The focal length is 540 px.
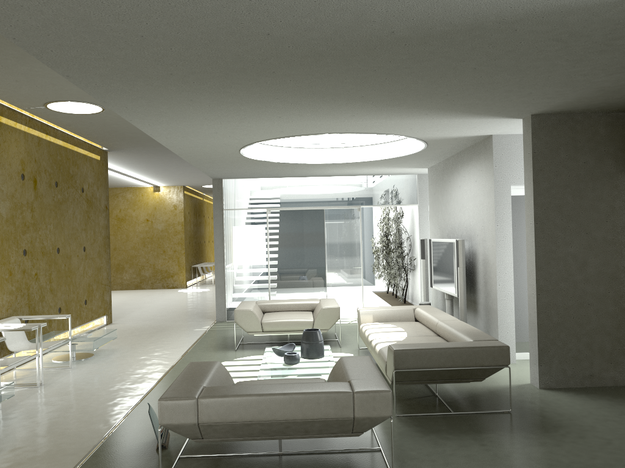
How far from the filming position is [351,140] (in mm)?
8054

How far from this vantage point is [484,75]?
3.94 m

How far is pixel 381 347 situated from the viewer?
5494mm

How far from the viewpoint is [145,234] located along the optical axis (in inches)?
680

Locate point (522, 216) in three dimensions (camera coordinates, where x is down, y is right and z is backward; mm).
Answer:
(-218, 2534, -6543)

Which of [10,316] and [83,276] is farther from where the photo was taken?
[83,276]

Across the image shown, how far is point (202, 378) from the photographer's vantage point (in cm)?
384

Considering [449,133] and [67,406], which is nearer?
[67,406]

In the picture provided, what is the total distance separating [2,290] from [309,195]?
5.43 m

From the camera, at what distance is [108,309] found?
33.6ft

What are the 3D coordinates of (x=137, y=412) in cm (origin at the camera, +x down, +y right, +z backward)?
(163, -159, -492)

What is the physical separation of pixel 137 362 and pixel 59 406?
5.94 feet

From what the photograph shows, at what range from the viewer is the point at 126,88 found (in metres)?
4.01

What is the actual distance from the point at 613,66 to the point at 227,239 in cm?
753

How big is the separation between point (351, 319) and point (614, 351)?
5188 mm

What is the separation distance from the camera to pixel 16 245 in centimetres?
693

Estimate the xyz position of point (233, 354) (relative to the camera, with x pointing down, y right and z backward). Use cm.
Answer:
(162, -106, -725)

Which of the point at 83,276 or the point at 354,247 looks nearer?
the point at 83,276

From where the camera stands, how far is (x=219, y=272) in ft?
33.6

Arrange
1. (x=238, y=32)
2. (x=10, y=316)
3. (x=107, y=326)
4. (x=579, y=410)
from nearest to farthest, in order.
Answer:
(x=238, y=32) → (x=579, y=410) → (x=10, y=316) → (x=107, y=326)

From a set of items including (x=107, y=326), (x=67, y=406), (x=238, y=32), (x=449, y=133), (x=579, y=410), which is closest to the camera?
(x=238, y=32)

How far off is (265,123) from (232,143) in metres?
1.19

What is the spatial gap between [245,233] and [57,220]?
3.32m
